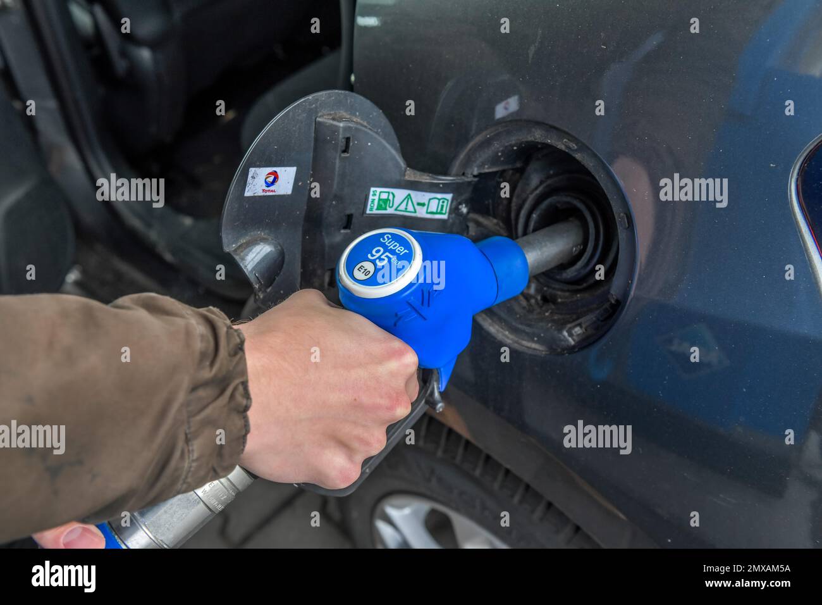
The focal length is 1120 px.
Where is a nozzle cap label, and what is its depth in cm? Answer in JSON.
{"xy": [380, 262], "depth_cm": 69.8}
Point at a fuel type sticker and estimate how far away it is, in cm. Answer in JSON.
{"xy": [408, 202], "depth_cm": 80.5}
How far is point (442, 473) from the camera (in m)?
1.04
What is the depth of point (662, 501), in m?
0.80
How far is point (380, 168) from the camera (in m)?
0.79
